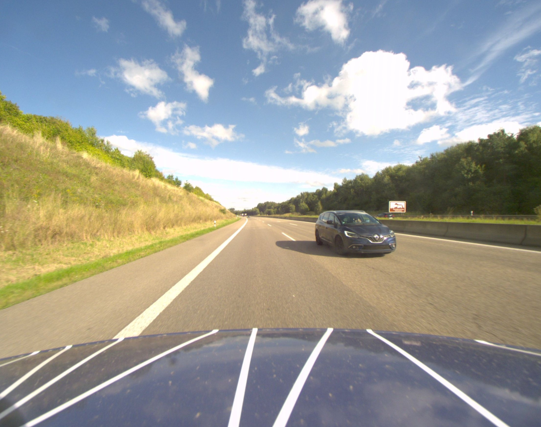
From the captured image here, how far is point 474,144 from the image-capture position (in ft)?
174

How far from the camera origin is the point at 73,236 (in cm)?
937

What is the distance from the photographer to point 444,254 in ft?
28.7

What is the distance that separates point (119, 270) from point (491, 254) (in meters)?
12.9

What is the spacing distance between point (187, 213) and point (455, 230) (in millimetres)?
24797

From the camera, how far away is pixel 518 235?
9797 mm

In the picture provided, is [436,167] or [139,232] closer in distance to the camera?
[139,232]

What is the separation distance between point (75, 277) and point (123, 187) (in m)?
20.8

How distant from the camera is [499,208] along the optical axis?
138 ft

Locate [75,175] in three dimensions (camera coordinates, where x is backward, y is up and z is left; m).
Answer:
(-17.09, 3.08, 16.00)

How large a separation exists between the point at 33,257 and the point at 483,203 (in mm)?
60824

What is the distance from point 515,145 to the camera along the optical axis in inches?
1940

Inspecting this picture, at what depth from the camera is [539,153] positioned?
136 ft

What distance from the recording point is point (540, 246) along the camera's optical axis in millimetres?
9010

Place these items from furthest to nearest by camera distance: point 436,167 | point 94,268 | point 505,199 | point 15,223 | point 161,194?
1. point 436,167
2. point 505,199
3. point 161,194
4. point 15,223
5. point 94,268

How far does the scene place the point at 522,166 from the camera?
4786cm

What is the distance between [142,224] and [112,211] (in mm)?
3181

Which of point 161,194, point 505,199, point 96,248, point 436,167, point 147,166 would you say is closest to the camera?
point 96,248

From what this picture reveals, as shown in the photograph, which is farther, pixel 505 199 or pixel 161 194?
pixel 505 199

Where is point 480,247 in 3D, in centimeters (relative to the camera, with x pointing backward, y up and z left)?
(-1010, -147, -884)

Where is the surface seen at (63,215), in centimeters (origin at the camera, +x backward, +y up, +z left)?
(-1074, -11, 1073)

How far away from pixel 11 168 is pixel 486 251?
24043mm

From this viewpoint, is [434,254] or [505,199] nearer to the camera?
[434,254]
